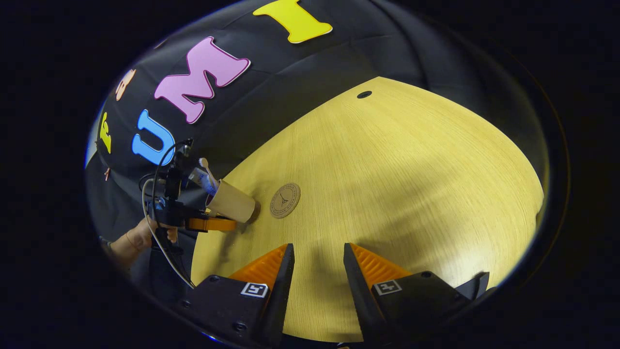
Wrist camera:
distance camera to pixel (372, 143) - 11.0 in
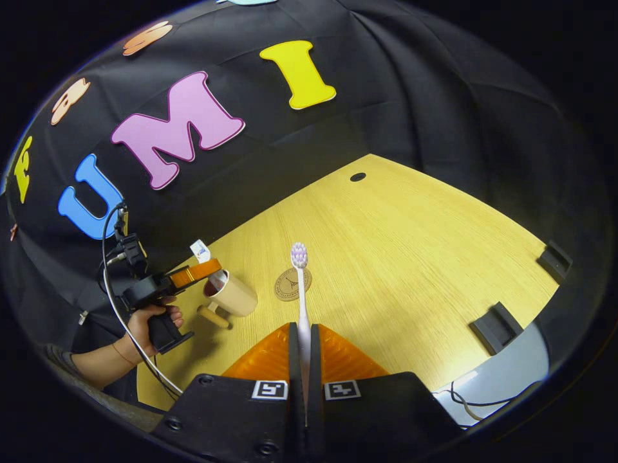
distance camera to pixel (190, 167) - 21.7 in
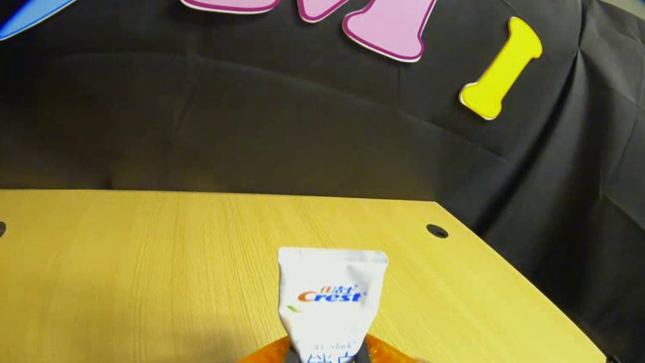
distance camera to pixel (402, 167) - 21.3 in
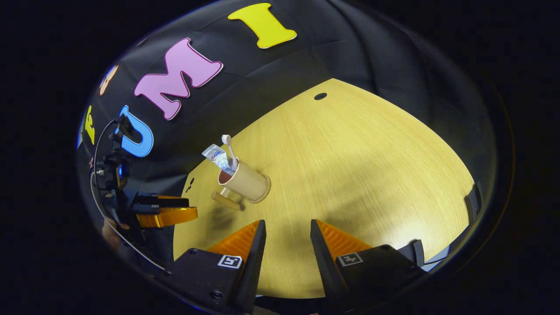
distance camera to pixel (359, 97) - 13.9 in
